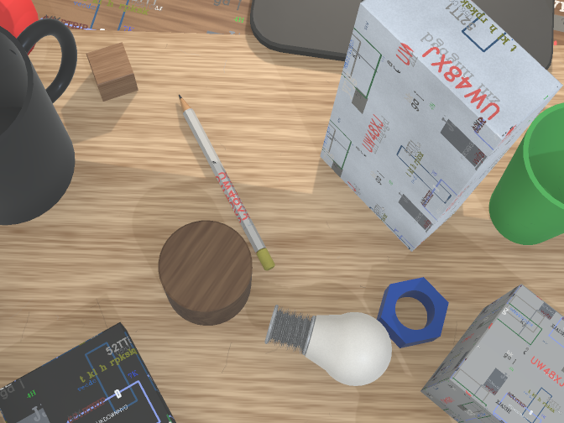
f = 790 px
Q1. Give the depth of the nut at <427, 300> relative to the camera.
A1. 19.8 inches.

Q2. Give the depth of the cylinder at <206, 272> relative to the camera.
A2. 18.3 inches.

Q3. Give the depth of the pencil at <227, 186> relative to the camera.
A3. 20.8 inches.

